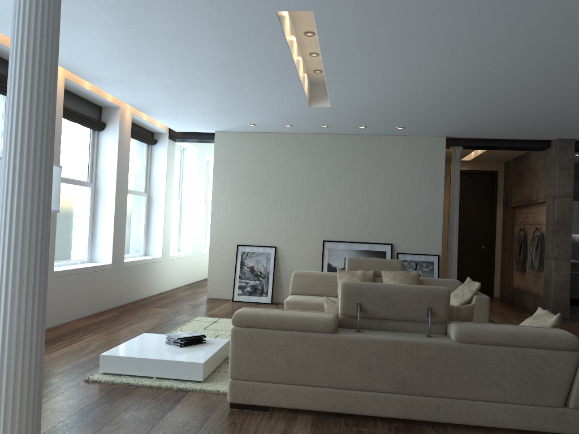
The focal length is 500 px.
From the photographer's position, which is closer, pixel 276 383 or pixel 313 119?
pixel 276 383

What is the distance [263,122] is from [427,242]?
338 cm

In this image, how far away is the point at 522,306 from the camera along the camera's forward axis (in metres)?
9.58

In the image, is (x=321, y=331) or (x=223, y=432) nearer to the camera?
(x=223, y=432)

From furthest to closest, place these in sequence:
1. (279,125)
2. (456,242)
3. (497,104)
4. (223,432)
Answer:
(456,242)
(279,125)
(497,104)
(223,432)

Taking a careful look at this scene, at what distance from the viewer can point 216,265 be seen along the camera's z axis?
8919 millimetres

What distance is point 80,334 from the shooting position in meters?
5.72

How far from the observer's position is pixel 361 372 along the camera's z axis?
347 cm

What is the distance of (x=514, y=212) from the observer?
10582 mm

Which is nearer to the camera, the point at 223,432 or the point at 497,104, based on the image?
the point at 223,432

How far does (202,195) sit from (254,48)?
7.22m

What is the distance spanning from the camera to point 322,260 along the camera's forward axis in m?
8.60

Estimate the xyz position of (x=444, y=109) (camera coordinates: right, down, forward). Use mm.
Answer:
(2070, -1434, 6711)

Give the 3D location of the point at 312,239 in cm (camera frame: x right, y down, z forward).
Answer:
(41, 39, 872)

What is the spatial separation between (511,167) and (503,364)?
825cm

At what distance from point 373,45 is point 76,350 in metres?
4.10

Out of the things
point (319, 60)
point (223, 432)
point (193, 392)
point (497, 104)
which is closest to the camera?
point (223, 432)

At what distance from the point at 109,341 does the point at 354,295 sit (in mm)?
3103

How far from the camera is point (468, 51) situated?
4.56 m

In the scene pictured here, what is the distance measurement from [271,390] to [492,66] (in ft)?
12.1

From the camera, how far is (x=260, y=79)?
226 inches

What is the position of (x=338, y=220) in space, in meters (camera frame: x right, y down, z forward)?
(0.86, 0.06, 8.67)

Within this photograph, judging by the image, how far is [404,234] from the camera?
8.52 meters
